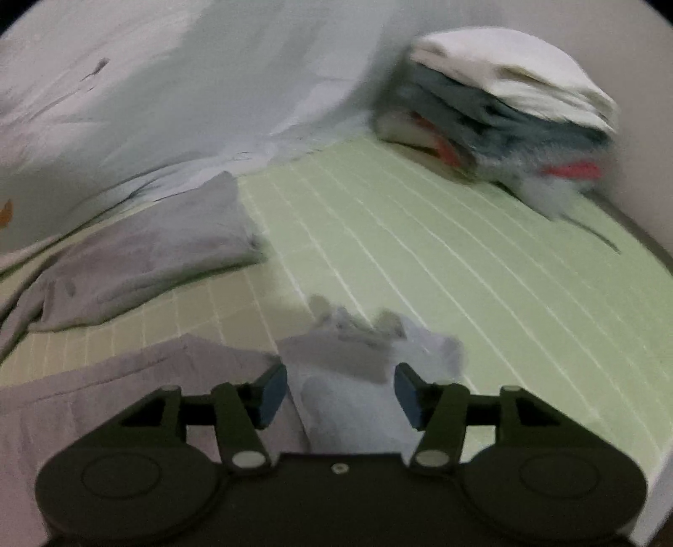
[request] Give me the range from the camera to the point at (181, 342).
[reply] The depth is 24.1 cm.
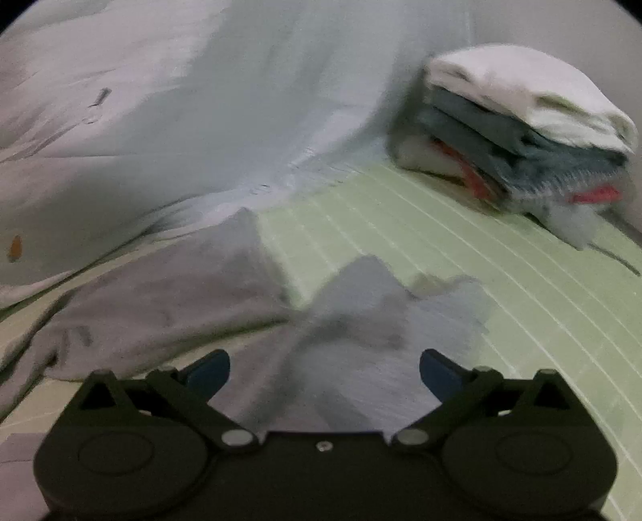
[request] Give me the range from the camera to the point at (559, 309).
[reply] The depth is 22.9 cm.
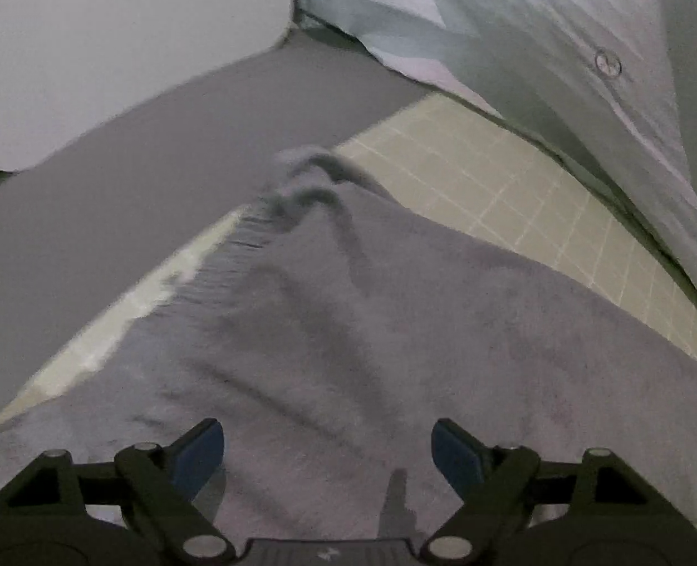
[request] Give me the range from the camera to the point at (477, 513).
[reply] The depth is 6.6 cm.
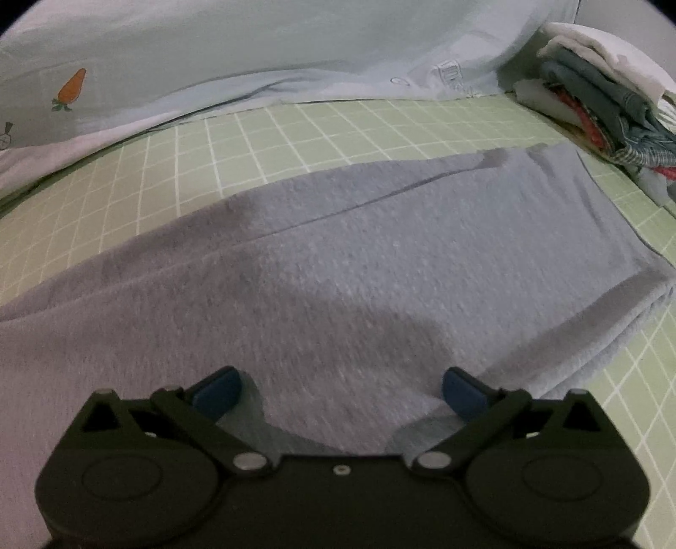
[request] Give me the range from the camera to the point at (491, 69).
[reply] The depth is 40.4 cm.
